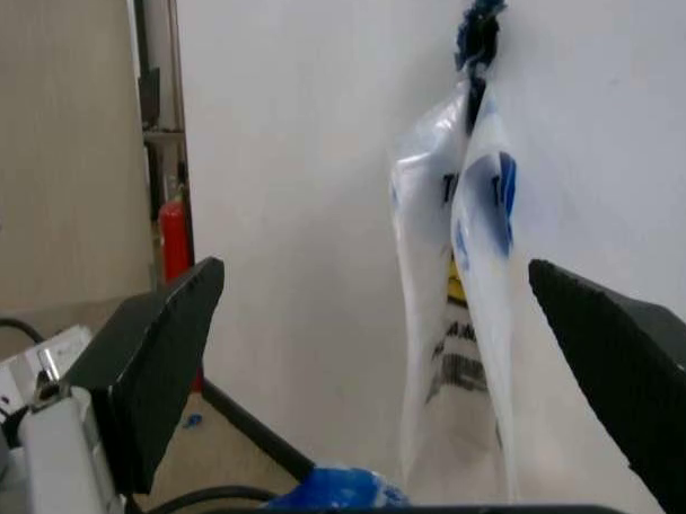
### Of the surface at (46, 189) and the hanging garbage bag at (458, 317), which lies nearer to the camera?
the hanging garbage bag at (458, 317)

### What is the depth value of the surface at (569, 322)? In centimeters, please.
about 10 cm

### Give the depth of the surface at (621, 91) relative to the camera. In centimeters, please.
about 36 cm

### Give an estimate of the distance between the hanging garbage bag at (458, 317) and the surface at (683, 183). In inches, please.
about 10 in

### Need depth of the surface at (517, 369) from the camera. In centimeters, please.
about 44 cm

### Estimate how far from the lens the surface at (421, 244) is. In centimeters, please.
about 40 cm

